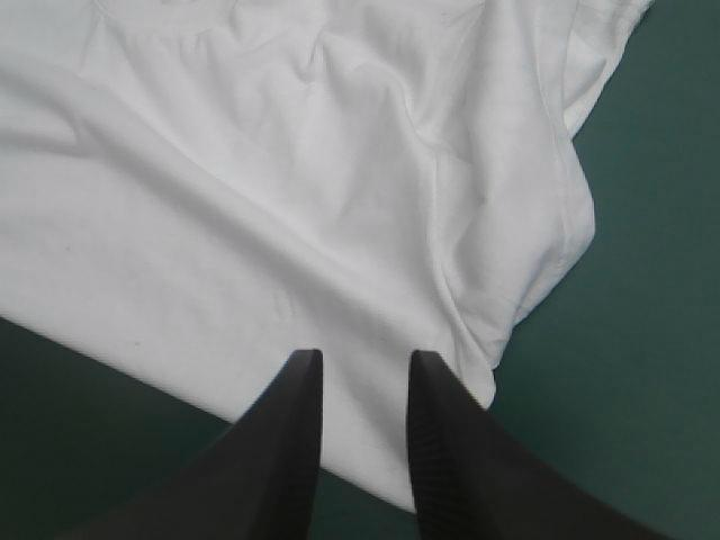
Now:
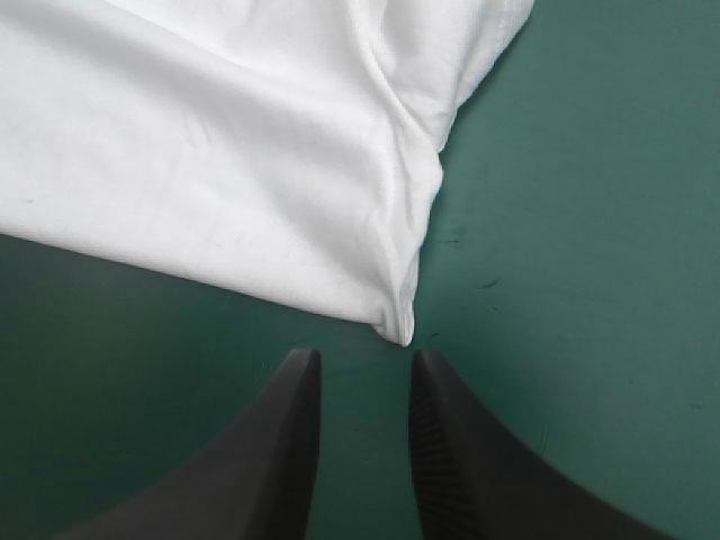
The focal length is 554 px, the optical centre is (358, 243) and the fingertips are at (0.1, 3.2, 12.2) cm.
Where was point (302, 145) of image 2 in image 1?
[373, 338]
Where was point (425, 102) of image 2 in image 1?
[486, 330]
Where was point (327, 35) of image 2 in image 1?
[406, 247]
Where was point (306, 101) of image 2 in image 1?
[382, 302]
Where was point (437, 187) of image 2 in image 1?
[489, 403]
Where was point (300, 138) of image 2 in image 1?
[372, 333]
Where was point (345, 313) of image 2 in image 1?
[395, 499]
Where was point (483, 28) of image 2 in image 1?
[542, 269]
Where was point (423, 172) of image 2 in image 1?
[478, 388]
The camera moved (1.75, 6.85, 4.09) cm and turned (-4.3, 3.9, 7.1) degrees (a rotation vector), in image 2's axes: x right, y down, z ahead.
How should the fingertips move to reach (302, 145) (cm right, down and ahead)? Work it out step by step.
Match in image 1: (373, 338)
Lens distortion: small
Corrected for the turn = (373, 338) rotated by (4.3, -3.9, -7.1) degrees = (344, 296)
Disparity in y = 296 - 145 = 151 px
Pixels from centre = 296 - 243 = 53 px
Depth = (focal length * move down - pixels from centre * move ahead) / disparity = (554 * 6.85 - 53 * 4.09) / 151 = (3794.9 - 216.77) / 151 = 3578.13 / 151 = 23.7 cm
Right of the camera = (x - centre x) * depth / focal length = (302 - 358) * 23.7 / 554 = -2.4 cm
Down from the camera = (y - centre y) * depth / focal length = (145 - 243) * 23.7 / 554 = -4.2 cm
From the fingertips = (right, down, depth) - fingertips = (-2.4, -4.2, 23.7) - (0.1, 3.2, 12.2) = (-2.5, -7.4, 11.5) cm
Between the fingers? no
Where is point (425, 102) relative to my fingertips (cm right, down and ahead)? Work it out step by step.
Match in image 1: (486, 330)
Lens distortion: small
Corrected for the turn = (486, 330) rotated by (4.3, -3.9, -7.1) degrees = (453, 273)
Disparity in y = 273 - 102 = 171 px
Pixels from centre = 273 - 243 = 30 px
Depth = (focal length * move down - pixels from centre * move ahead) / disparity = (554 * 6.85 - 30 * 4.09) / 171 = (3794.9 - 122.7) / 171 = 3672.2 / 171 = 21.5 cm
Right of the camera = (x - centre x) * depth / focal length = (425 - 358) * 21.5 / 554 = 2.6 cm
Down from the camera = (y - centre y) * depth / focal length = (102 - 243) * 21.5 / 554 = -5.5 cm
From the fingertips = (right, down, depth) - fingertips = (2.6, -5.5, 21.5) - (0.1, 3.2, 12.2) = (2.5, -8.7, 9.3) cm
Between the fingers? no
